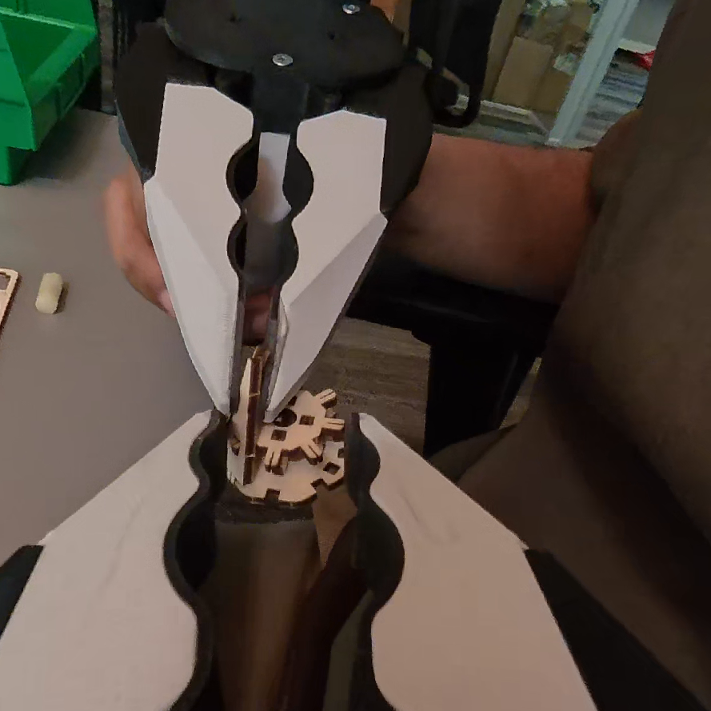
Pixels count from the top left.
[request] In this image, is the surface at column 530, row 214 over 54cm away from the camera?
[reply] nope
[request] In this image, is the surface at column 254, row 361 over 30cm away from the camera?
[reply] nope
[request] In this image, is the surface at column 665, row 84 over 45cm away from the camera?
[reply] nope
[request] In this image, is the surface at column 306, row 481 over 30cm away from the camera?
[reply] nope
[request] In this image, is the surface at column 1, row 437 over 20cm away from the camera?
[reply] yep
[request] In this image, is the surface at column 163, row 578 over 10cm away from the camera?
[reply] nope
